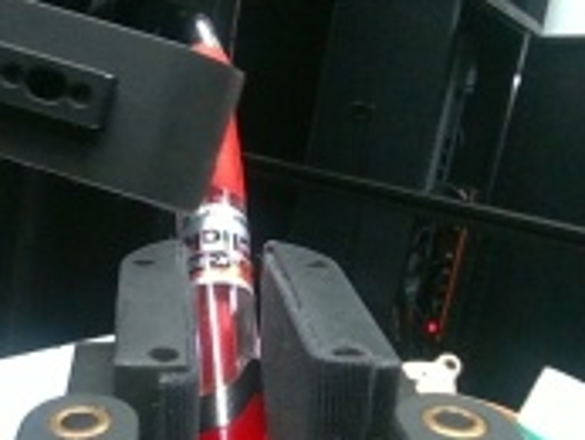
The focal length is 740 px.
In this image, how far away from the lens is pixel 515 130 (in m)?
2.102

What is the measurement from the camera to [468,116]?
6.970ft

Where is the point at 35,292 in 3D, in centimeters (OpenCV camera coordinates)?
(-48.5, 13.7, 132.7)

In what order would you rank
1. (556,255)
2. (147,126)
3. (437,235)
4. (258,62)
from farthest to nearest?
(437,235), (556,255), (258,62), (147,126)

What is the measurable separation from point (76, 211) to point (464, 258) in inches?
45.41

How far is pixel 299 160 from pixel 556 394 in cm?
115.6

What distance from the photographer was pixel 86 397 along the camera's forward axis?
67 millimetres

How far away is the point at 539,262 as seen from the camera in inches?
78.24

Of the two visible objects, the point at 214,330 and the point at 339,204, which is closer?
the point at 214,330

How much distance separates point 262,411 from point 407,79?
5.011 ft

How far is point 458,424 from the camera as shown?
7.1 cm

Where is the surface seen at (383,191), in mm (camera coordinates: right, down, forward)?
(145, -46, 1291)

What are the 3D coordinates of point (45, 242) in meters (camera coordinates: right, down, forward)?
(-0.462, 0.040, 1.322)

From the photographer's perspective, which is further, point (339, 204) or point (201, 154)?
point (339, 204)

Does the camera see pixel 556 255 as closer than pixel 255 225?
No

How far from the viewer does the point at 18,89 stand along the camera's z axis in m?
0.102

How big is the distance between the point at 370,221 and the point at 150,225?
0.453 metres

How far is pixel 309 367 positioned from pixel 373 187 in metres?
1.234

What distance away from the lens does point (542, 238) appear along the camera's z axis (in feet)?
3.896

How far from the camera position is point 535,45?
6.819ft

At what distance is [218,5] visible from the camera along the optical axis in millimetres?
1408

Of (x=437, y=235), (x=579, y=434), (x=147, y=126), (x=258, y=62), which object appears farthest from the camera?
(x=437, y=235)

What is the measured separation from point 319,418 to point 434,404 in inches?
0.44
